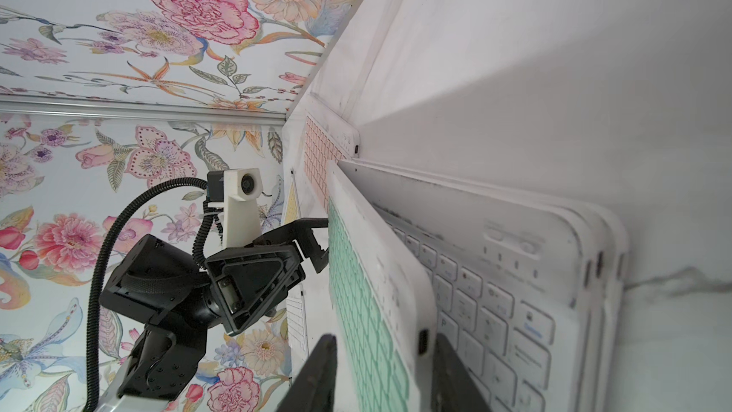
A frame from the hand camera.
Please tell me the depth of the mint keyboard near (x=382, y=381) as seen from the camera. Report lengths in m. 0.12 metres
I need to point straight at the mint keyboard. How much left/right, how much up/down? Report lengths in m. right by 0.00 metres, then down by 0.03 metres
